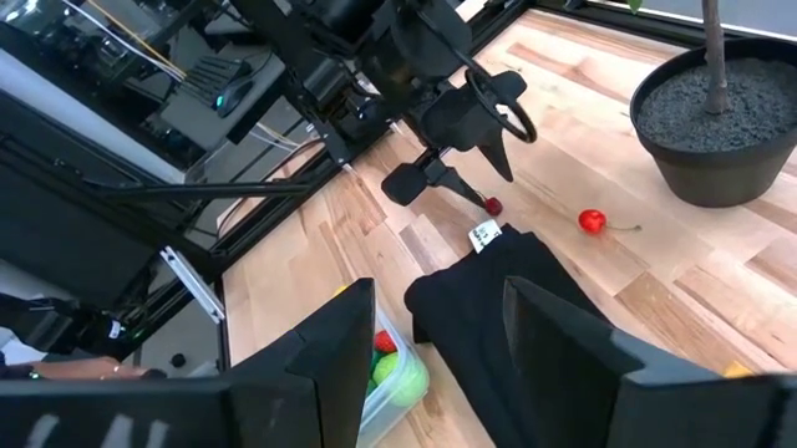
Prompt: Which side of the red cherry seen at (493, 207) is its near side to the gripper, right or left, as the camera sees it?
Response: left

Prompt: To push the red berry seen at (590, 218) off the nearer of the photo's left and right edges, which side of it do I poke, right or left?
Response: left

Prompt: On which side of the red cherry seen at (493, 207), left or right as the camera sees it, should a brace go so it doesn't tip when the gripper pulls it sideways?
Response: left

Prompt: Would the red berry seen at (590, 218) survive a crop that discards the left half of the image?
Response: yes

